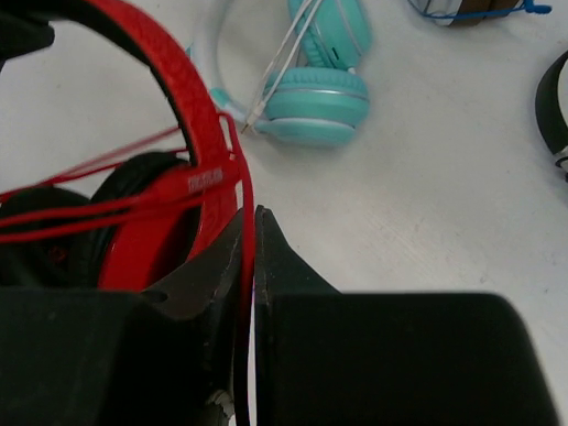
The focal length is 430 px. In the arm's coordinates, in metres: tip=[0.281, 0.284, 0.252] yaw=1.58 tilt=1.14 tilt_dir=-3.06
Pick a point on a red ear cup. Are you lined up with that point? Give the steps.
Red ear cup: pixel (146, 255)
Spot straight below the gripper: (308, 253)
Offset right in the image ≈ -0.054 m
Offset up in the image ≈ -0.013 m
Image right, in the arm's axes = (cos(yaw), sin(yaw)) = (cos(1.58), sin(1.58)) = (-0.009, 1.000)
Image up, in the arm's axes = (-sin(yaw), cos(yaw)) = (-1.000, -0.009)
Move = offset right * image right + offset up * image up = -0.054 * (-0.009, 1.000) + (-0.013) * (-1.000, -0.009) = (0.013, -0.054) m
Target = tip + move = (0.281, 0.284) + (0.013, -0.054) = (0.294, 0.230) m
Length of the move = sqrt(0.013^2 + (-0.054)^2) = 0.056 m
Lined up (within 0.02 m)? 0.056 >= 0.02, so no
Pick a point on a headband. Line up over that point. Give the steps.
Headband: pixel (557, 137)
Spot straight below the gripper: (308, 253)
Offset right in the image ≈ 0.196 m
Offset up in the image ≈ 0.085 m
Image right, in the arm's axes = (cos(yaw), sin(yaw)) = (cos(1.58), sin(1.58)) = (-0.009, 1.000)
Image up, in the arm's axes = (-sin(yaw), cos(yaw)) = (-1.000, -0.009)
Move = offset right * image right + offset up * image up = 0.196 * (-0.009, 1.000) + 0.085 * (-1.000, -0.009) = (-0.087, 0.195) m
Target = tip + move = (0.281, 0.284) + (-0.087, 0.195) = (0.194, 0.479) m
Length of the move = sqrt((-0.087)^2 + 0.195^2) = 0.214 m
Already lined up (within 0.02 m)? 0.214 >= 0.02, so no
